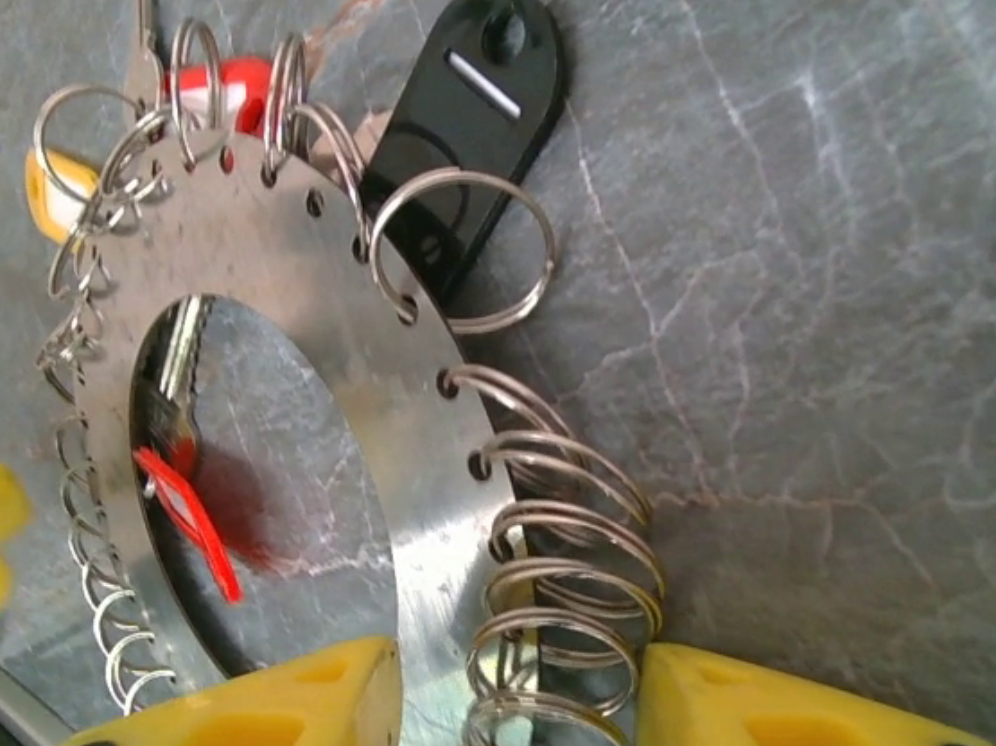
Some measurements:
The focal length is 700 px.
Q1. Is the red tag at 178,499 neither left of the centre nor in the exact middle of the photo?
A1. no

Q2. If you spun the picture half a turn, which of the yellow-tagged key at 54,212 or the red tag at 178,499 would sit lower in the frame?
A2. the yellow-tagged key

